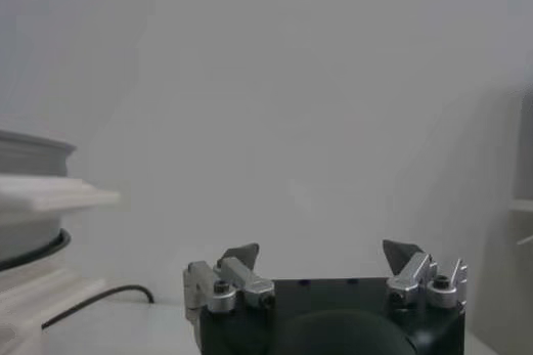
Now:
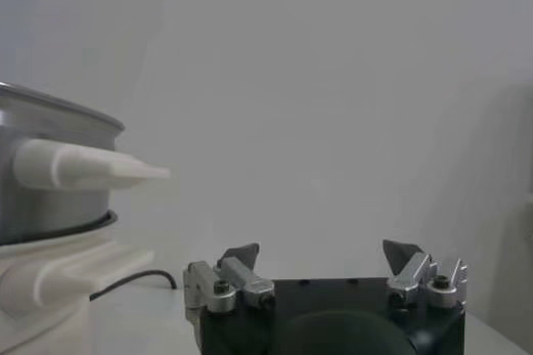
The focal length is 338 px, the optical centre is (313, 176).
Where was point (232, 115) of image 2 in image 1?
[209, 123]
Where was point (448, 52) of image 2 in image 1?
[430, 57]
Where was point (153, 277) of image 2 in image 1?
[129, 292]
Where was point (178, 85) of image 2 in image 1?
[153, 94]
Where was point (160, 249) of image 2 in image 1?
[136, 261]
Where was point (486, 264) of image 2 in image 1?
[471, 270]
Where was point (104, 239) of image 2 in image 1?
[49, 269]
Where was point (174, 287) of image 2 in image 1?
[152, 302]
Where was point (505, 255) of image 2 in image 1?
[490, 261]
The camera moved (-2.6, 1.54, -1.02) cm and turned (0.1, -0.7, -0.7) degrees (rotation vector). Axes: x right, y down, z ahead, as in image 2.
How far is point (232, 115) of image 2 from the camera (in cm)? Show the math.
Same point in image 1: (209, 123)
Lens distortion: small
Without the rotation = (209, 123) rotated by (-0.1, 0.7, 0.7) degrees = (214, 123)
Shift in x = 214 − 232 = -18 px
Pixels from centre = 214 − 313 = -99 px
Depth = (focal length × move right − pixels from centre × move ahead) / shift = (338 × (-2.6) − (-99) × (-1.02)) / (-18) = (-878.8 − 100.98) / (-18) = -979.78 / (-18) = 54.4 cm
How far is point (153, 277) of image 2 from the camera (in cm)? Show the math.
Same point in image 1: (129, 292)
Lens distortion: small
Without the rotation = (129, 292) rotated by (-0.1, 0.7, 0.7) degrees = (133, 290)
Shift in x = 133 − 153 = -20 px
Pixels from centre = 133 − 313 = -180 px
Depth = (focal length × move right − pixels from centre × move ahead) / shift = (338 × (-2.6) − (-180) × (-1.02)) / (-20) = (-878.8 − 183.6) / (-20) = -1062.4 / (-20) = 53.1 cm
